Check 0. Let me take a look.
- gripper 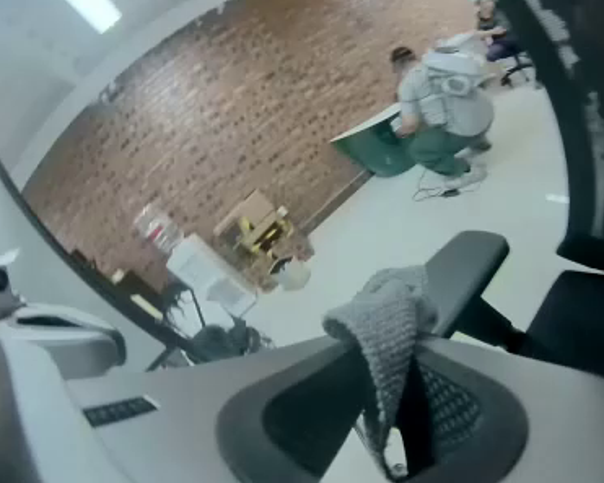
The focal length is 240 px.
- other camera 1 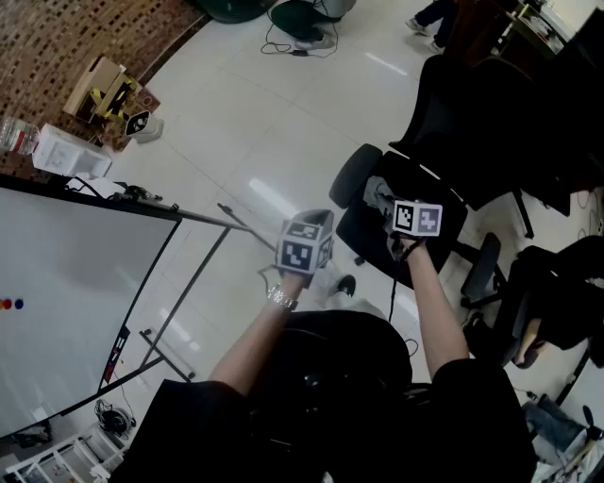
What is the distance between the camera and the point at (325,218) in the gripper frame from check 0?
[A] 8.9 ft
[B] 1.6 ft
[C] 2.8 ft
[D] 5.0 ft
[A]
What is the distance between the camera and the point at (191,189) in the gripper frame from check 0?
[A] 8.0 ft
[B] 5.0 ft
[A]
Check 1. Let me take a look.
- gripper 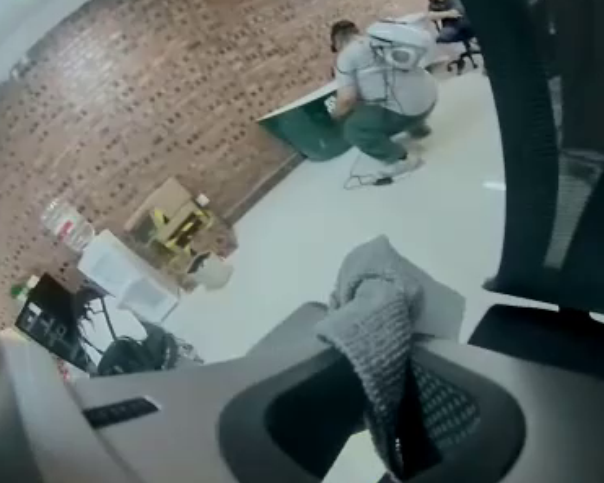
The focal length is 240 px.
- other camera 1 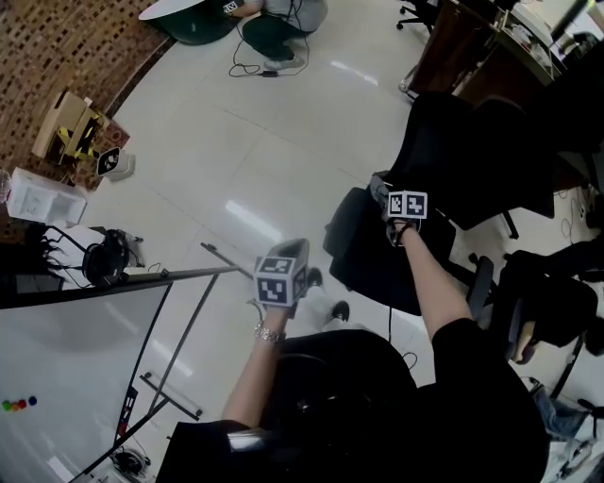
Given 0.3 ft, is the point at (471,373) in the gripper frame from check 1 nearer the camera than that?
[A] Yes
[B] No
[A]
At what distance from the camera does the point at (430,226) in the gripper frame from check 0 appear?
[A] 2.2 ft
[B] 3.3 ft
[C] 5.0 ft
[C]
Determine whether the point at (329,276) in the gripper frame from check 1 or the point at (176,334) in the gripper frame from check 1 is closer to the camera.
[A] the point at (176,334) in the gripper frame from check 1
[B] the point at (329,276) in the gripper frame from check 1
[B]
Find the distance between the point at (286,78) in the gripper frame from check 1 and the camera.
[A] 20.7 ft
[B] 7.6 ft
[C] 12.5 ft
[B]
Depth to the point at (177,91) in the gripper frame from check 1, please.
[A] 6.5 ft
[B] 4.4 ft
[A]
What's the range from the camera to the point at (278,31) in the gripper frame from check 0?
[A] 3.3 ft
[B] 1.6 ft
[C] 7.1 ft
[C]
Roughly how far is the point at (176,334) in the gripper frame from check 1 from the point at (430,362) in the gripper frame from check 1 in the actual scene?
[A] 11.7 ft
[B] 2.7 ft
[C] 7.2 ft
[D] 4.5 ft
[C]
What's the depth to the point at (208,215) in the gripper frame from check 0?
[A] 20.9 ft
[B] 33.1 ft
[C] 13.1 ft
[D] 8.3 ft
[D]
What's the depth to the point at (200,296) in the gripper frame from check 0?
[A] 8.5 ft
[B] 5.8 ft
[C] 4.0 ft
[B]
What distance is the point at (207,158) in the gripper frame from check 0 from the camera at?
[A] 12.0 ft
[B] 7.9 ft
[B]
